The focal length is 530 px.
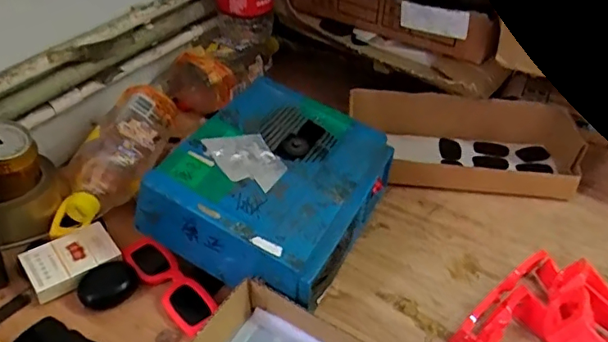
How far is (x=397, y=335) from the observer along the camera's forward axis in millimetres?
538

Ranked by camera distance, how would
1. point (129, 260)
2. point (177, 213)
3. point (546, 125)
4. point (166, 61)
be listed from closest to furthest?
point (177, 213) < point (129, 260) < point (546, 125) < point (166, 61)

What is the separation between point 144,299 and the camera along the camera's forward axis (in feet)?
1.85

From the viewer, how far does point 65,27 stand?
72.6 cm

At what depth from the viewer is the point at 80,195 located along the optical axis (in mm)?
553

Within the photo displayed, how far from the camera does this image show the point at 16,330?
1.716ft

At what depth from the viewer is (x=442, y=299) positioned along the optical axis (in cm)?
57.3

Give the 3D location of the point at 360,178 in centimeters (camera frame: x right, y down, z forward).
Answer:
(6.0, 0.8, 56.7)

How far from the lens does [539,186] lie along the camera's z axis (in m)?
0.70

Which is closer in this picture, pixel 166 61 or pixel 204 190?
pixel 204 190

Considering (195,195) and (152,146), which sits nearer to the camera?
(195,195)

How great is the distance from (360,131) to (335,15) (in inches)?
12.33

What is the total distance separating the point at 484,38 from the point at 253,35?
34.8 cm

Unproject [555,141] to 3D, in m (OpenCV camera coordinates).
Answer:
(0.361, -0.042, 0.761)

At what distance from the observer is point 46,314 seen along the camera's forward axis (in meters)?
0.54

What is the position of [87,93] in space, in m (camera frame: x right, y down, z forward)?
(-0.292, -0.104, 0.717)

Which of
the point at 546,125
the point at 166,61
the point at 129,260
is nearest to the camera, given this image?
the point at 129,260

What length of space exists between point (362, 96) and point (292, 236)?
325 millimetres

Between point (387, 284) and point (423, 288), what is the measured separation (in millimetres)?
40

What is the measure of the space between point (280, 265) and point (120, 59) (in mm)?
417

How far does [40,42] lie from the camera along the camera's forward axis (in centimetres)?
73.4

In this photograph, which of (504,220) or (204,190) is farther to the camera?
(504,220)

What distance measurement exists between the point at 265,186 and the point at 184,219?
87 mm
